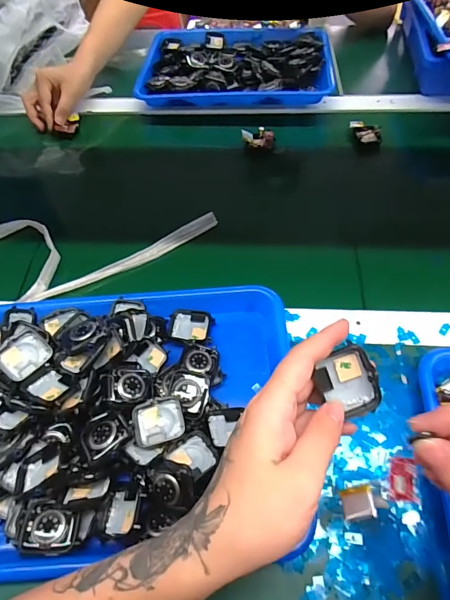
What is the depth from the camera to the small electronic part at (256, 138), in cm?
61.2
